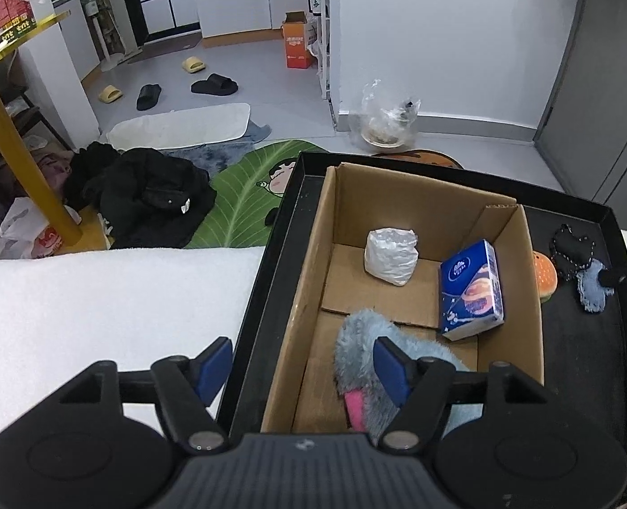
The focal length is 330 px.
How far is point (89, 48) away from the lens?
67.55 inches

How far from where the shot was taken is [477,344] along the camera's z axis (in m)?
0.248

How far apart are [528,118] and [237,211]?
127.3cm

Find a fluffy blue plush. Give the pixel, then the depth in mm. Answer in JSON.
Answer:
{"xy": [362, 341], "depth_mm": 193}

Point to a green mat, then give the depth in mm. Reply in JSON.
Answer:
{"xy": [246, 189], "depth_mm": 1032}

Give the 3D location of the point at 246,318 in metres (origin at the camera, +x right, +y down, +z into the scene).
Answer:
(-0.052, 0.050, 0.250)

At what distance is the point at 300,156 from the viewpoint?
1.182ft

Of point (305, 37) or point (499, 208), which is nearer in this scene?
point (499, 208)

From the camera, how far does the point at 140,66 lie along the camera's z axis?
1.864 m

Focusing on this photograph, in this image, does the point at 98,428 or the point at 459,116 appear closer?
the point at 98,428

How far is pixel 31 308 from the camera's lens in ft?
0.920

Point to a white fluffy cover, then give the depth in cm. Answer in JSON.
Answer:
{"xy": [85, 306], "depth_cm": 28.6}

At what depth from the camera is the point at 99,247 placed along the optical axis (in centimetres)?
88.5

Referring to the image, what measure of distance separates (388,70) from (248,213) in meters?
0.704

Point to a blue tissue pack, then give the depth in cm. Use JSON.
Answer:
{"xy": [472, 297], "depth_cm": 23.1}

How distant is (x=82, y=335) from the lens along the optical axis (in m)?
0.269

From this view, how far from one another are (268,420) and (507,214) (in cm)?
22.4

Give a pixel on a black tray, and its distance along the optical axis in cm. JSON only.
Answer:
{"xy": [264, 279], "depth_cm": 28.4}

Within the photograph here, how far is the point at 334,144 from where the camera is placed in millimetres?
1172

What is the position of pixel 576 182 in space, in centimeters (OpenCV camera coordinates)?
(104.9, -29.4, 99.2)

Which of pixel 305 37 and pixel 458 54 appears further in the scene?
pixel 305 37

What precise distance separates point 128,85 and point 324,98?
4.298 ft

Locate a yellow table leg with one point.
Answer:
(18, 145)
